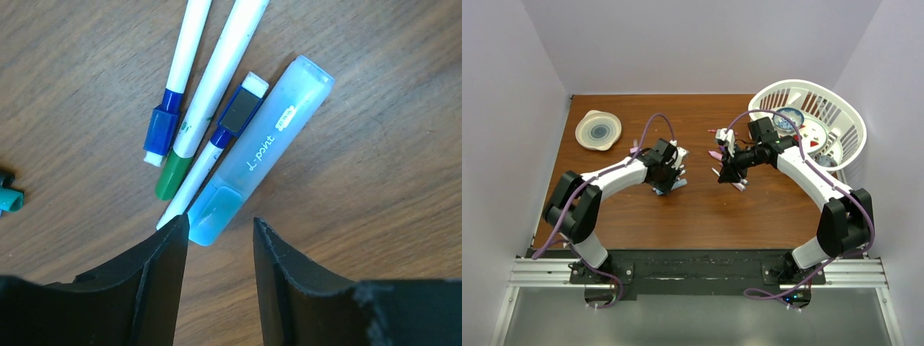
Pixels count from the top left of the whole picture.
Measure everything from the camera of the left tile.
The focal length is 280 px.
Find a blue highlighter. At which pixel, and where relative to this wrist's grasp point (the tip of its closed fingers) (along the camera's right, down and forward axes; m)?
(267, 144), offset (0.024, -0.040, -0.008)

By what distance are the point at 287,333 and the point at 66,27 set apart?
0.158 m

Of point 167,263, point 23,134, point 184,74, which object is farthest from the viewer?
point 23,134

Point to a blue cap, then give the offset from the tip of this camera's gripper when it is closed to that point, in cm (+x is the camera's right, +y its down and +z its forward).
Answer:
(160,129), offset (-2.9, -4.7, -0.9)

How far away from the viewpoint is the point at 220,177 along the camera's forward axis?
0.494 feet

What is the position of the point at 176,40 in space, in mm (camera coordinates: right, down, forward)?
(-28, -65, 134)

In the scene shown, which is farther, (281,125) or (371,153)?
(371,153)

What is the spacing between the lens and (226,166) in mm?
149

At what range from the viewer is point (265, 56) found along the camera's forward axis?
5.38 inches

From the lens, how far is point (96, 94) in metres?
0.146

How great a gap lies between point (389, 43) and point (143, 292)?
14.8 cm

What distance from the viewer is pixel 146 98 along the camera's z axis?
0.147m

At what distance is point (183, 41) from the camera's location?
0.416 feet

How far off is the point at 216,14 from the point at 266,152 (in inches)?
2.72

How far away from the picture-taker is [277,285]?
6.9 centimetres

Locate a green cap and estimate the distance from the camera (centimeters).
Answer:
(172,175), 15.4 centimeters

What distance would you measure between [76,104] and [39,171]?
51mm

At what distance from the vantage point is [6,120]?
0.502 feet

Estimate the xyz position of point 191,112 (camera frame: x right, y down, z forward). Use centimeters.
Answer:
(-2.2, -3.1, 14.1)

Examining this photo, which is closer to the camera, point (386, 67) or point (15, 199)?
point (386, 67)
